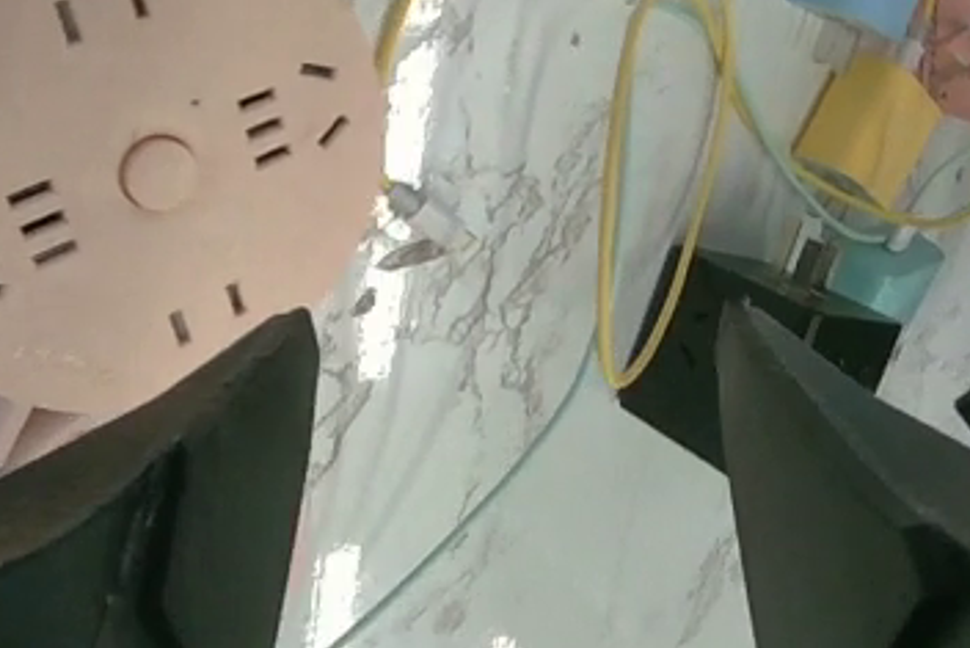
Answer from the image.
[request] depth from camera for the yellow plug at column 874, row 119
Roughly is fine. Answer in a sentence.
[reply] Relative to the camera, the yellow plug at column 874, row 119 sits at a depth of 37 cm.
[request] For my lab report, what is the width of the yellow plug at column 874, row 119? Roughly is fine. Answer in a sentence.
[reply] To grasp the yellow plug at column 874, row 119, the gripper must open about 4 cm.
